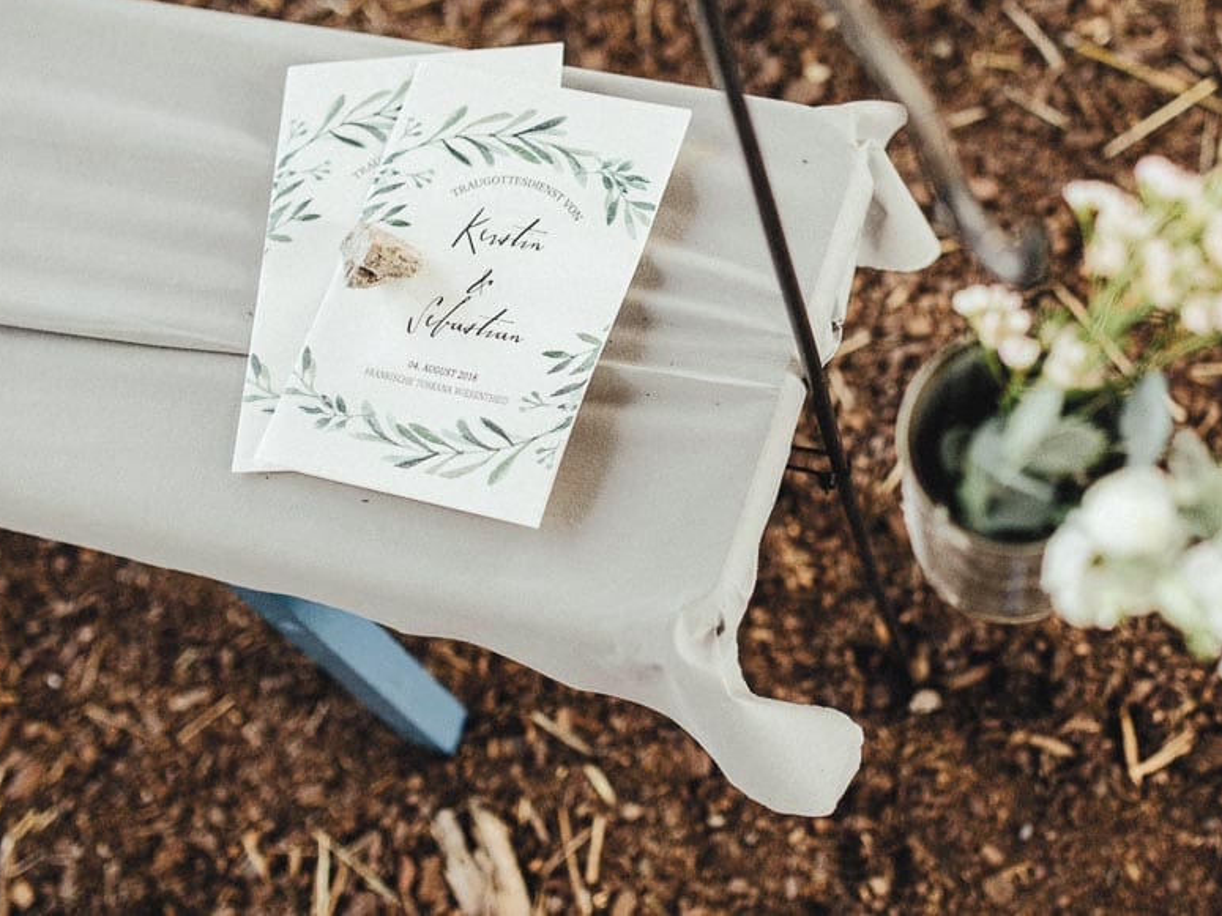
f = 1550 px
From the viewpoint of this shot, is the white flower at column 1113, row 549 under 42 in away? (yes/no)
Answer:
Yes.
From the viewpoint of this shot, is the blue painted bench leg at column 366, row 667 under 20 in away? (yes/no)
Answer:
No.
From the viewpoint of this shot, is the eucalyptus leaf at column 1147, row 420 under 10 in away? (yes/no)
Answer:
No.
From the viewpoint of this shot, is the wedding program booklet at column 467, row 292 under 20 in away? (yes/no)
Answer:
No.
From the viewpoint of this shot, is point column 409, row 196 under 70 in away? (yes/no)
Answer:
Yes.
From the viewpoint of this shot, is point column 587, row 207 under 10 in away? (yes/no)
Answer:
No.
